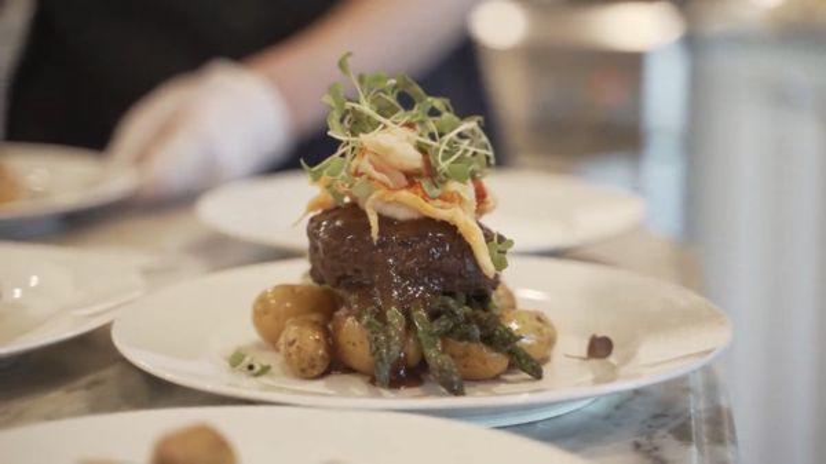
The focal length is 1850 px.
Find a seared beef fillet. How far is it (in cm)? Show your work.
Pixel: (393, 256)
Edge pixels: (310, 243), (497, 277)
Size in the image = sqrt((497 - 310)**2 + (277 - 243)**2) = 190 px
Physical size ~ 8.5 cm
Depth = focal length * physical size / size in the image = 1850 * 8.5 / 190 = 82.8 cm
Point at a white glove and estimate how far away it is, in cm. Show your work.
Pixel: (203, 130)
Edge pixels: (112, 159), (284, 105)
Size in the image = sqrt((284 - 112)**2 + (159 - 105)**2) = 180 px
Physical size ~ 13.2 cm
Depth = focal length * physical size / size in the image = 1850 * 13.2 / 180 = 135.7 cm
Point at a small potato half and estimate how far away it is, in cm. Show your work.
Pixel: (361, 344)
Edge pixels: (332, 335), (420, 361)
Size in the image = sqrt((420 - 332)**2 + (361 - 335)**2) = 92 px
Physical size ~ 4.0 cm
Depth = focal length * physical size / size in the image = 1850 * 4.0 / 92 = 80.4 cm
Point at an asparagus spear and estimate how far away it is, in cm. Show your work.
Pixel: (437, 355)
Edge pixels: (413, 310), (457, 394)
Size in the image = sqrt((457 - 413)**2 + (394 - 310)**2) = 95 px
Physical size ~ 4.1 cm
Depth = focal length * physical size / size in the image = 1850 * 4.1 / 95 = 79.8 cm
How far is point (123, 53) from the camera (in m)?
1.543
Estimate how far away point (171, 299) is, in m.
0.897
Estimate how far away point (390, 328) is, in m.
0.807
